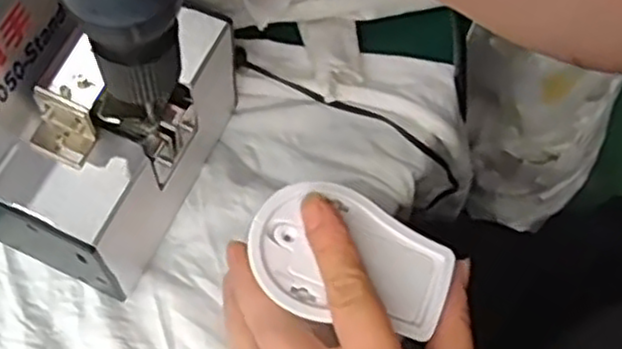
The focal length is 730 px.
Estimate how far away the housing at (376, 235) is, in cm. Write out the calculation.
Endpoints: (248, 227), (447, 293)
Real size: about 9.2 cm
Size in the image = sqrt((447 - 248)^2 + (293 - 227)^2) = 210 px
Distance from the camera = focal length * real size / size in the image = 730 * 9.2 / 210 = 32.0 cm
